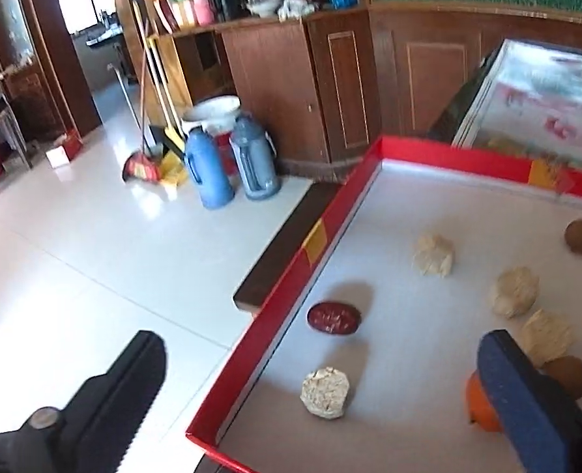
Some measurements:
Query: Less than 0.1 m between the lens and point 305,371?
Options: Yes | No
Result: No
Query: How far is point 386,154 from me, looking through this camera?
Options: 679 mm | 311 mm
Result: 311 mm
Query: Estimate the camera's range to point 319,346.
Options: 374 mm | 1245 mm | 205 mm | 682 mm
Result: 205 mm
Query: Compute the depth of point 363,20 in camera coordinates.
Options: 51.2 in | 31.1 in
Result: 51.2 in
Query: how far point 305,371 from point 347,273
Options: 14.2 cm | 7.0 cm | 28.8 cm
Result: 7.0 cm
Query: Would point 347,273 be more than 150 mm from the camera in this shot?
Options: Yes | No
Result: Yes
